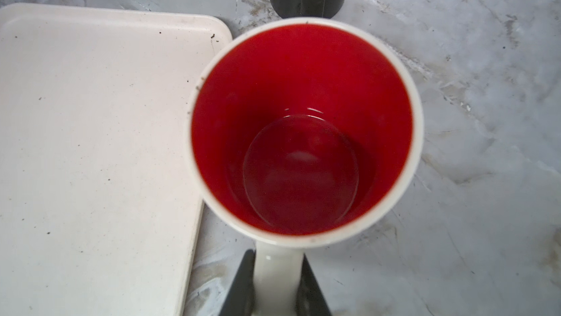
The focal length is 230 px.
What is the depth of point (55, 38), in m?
0.24
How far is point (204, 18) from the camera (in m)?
0.22
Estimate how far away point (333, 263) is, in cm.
16.6
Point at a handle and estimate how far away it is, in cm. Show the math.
Pixel: (278, 262)
Opposite edges: (254, 288), (296, 292)
Size in pixels = sqrt((296 - 254)^2 + (292 - 288)^2) = 42 px
Physical size: about 1.3 cm
Depth = focal length * physical size / size in pixels = 230 * 1.3 / 42 = 7.1 cm
